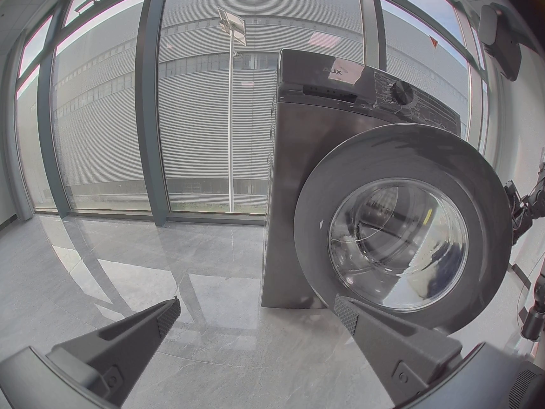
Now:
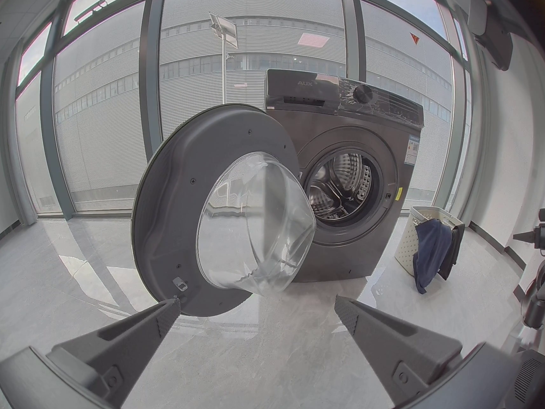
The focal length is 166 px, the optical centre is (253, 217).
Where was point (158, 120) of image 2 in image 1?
[155, 116]
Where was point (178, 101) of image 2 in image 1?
[179, 98]
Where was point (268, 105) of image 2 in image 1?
[281, 96]
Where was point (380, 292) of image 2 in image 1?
hidden
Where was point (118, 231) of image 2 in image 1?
[112, 232]
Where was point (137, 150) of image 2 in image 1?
[133, 148]
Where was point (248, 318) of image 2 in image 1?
[244, 351]
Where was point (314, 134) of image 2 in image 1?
[341, 139]
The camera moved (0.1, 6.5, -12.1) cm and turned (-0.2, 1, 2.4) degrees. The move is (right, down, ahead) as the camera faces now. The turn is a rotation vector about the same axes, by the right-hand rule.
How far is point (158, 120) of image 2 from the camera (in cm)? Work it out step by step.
In image 1: (155, 116)
Lens distortion: too large to triangulate
Estimated depth ≈ 104.1 cm
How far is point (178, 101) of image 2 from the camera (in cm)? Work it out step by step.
In image 1: (179, 98)
Lens distortion: too large to triangulate
Estimated depth ≈ 100.7 cm
